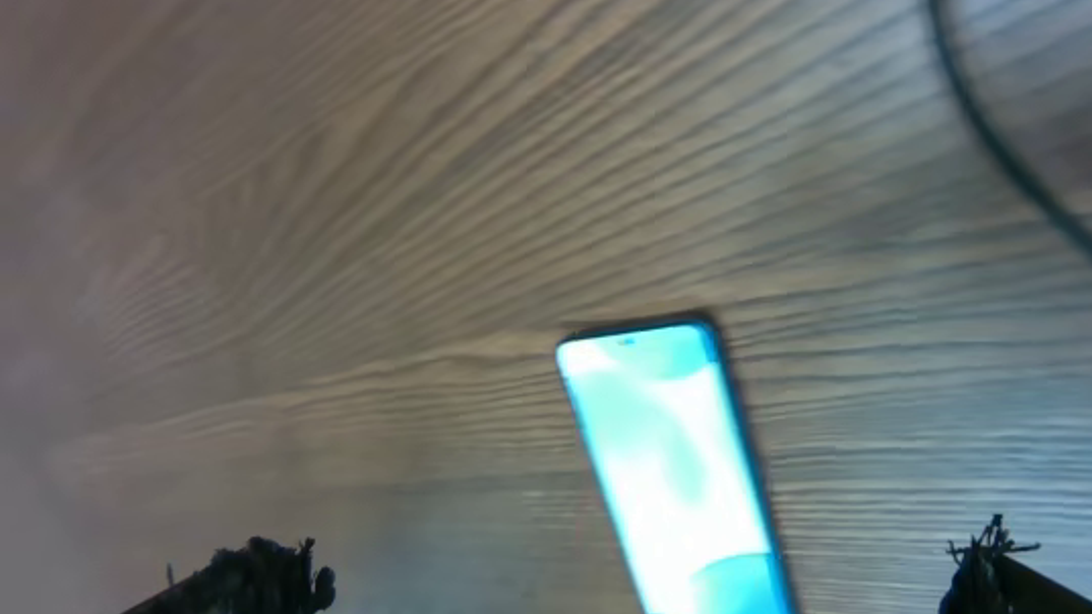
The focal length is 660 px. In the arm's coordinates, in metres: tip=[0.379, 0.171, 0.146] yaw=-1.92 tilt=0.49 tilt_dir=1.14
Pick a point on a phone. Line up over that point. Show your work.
Phone: pixel (647, 379)
Where the gripper would land: (852, 285)
Gap right in the picture ~ -0.073 m
Gap up in the picture ~ -0.049 m
Picture right, in the arm's axes = (cos(yaw), sin(yaw)) = (cos(-1.92), sin(-1.92)) = (-0.342, -0.940)
Picture up, in the arm's axes = (-sin(yaw), cos(yaw)) = (0.940, -0.342)
Move = gap right * picture right + gap up * picture up = -0.073 * (-0.342, -0.940) + (-0.049) * (0.940, -0.342) = (-0.021, 0.085) m
Target = tip + move = (0.379, 0.171) + (-0.021, 0.085) = (0.358, 0.256) m
Distance to move = sqrt((-0.021)**2 + 0.085**2) = 0.088 m
Already lined up (within 0.02 m)? 0.088 >= 0.02, so no
